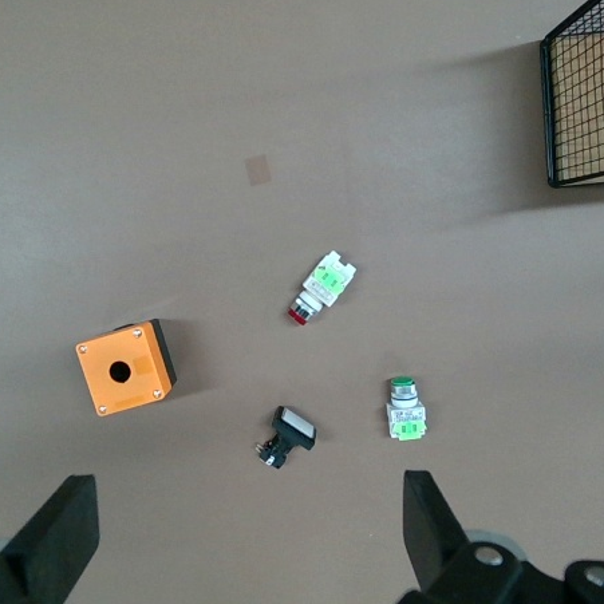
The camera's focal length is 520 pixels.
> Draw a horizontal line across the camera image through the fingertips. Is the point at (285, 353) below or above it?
Above.
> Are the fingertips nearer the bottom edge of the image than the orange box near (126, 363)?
Yes.
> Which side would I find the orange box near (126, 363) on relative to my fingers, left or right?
Left.
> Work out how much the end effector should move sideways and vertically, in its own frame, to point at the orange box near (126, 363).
Left: 15 cm; down: 4 cm.
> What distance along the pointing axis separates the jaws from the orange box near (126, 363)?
Approximately 35 cm.
